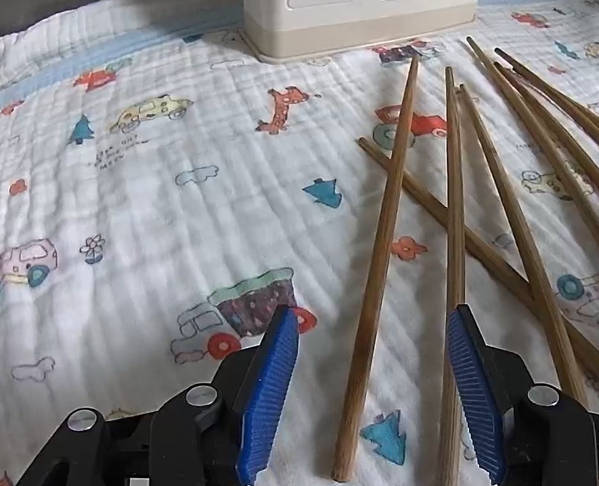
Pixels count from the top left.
the point at (278,79) depth estimate: 0.24 metres.
the point at (242,182) depth: 0.19 metres.
the point at (78,38) compared to the point at (407,343), nearer: The point at (407,343).
